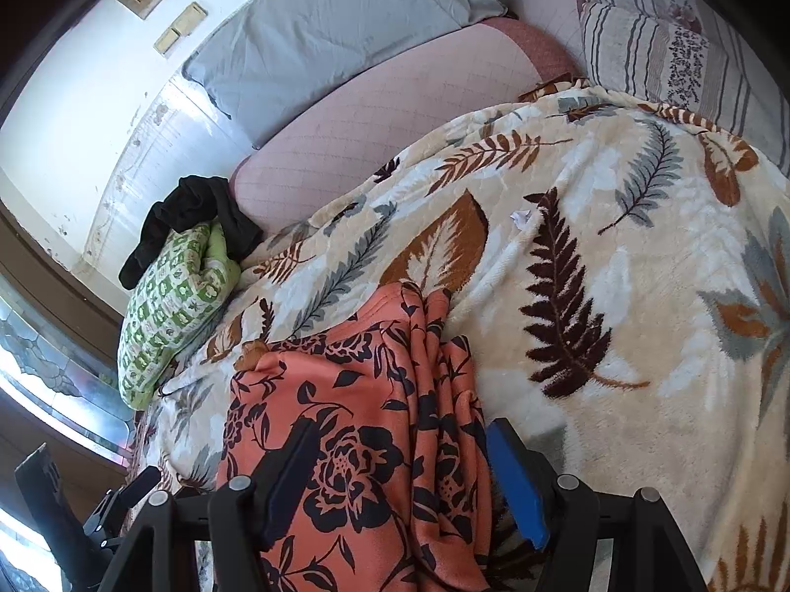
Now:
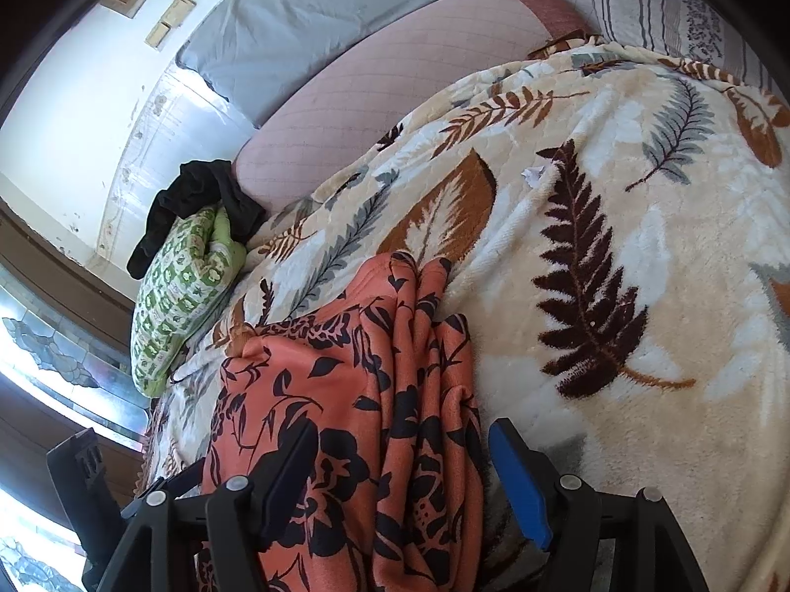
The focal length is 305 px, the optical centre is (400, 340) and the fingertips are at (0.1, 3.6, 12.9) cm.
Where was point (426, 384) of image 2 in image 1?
[441, 390]
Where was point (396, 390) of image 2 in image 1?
[419, 394]
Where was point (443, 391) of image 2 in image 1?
[454, 395]
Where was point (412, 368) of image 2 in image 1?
[430, 377]
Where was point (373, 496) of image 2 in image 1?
[408, 476]
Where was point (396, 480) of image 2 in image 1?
[427, 461]
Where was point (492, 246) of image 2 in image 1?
[487, 280]
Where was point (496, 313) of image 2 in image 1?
[491, 334]
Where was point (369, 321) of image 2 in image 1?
[392, 340]
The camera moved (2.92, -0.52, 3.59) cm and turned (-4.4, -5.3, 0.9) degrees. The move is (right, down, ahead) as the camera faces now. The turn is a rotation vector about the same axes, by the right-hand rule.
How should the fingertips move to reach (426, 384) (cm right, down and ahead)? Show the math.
In image 1: (441, 390)
Lens distortion: small
Corrected for the turn = (441, 390) rotated by (4.4, 5.3, -0.9) degrees = (470, 366)
Disparity in x = 470 - 426 = 44 px
Pixels from centre = 470 - 400 = 70 px
Depth = (focal length * move right - pixels from centre * move ahead) / disparity = (305 * 2.92 - 70 * 3.59) / 44 = (890.6 - 251.3) / 44 = 639.3 / 44 = 14.5 cm
Right of the camera = (x - centre x) * depth / focal length = (426 - 400) * 14.5 / 305 = 1.2 cm
Down from the camera = (y - centre y) * depth / focal length = (384 - 340) * 14.5 / 305 = 2.1 cm
From the fingertips = (right, down, depth) - fingertips = (1.2, 2.1, 14.5) - (0.1, 3.6, 12.9) = (1.1, -1.5, 1.6) cm
Between the fingers? no
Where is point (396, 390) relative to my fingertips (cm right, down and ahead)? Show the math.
In image 1: (419, 394)
Lens distortion: small
Corrected for the turn = (419, 394) rotated by (4.4, 5.3, -0.9) degrees = (448, 370)
Disparity in x = 448 - 396 = 52 px
Pixels from centre = 448 - 400 = 48 px
Depth = (focal length * move right - pixels from centre * move ahead) / disparity = (305 * 2.92 - 48 * 3.59) / 52 = (890.6 - 172.32) / 52 = 718.28 / 52 = 13.8 cm
Right of the camera = (x - centre x) * depth / focal length = (396 - 400) * 13.8 / 305 = -0.2 cm
Down from the camera = (y - centre y) * depth / focal length = (390 - 340) * 13.8 / 305 = 2.3 cm
From the fingertips = (right, down, depth) - fingertips = (-0.2, 2.3, 13.8) - (0.1, 3.6, 12.9) = (-0.3, -1.3, 0.9) cm
Between the fingers? maybe
